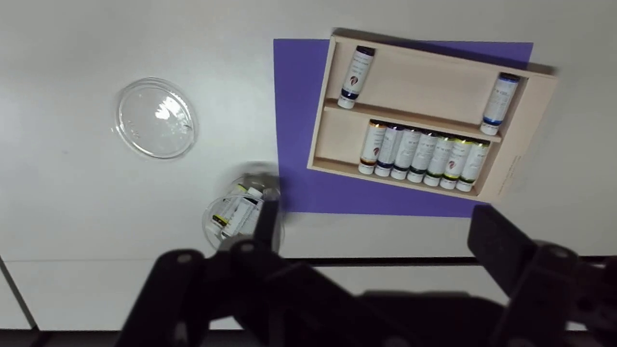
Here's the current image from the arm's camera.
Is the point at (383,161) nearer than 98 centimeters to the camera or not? Yes
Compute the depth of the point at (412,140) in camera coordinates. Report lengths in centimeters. 47.9 centimeters
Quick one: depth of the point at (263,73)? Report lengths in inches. 18.7 inches
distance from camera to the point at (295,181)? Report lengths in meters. 0.541 meters
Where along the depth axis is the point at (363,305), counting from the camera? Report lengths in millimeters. 80 millimeters
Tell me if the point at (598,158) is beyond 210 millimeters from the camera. Yes
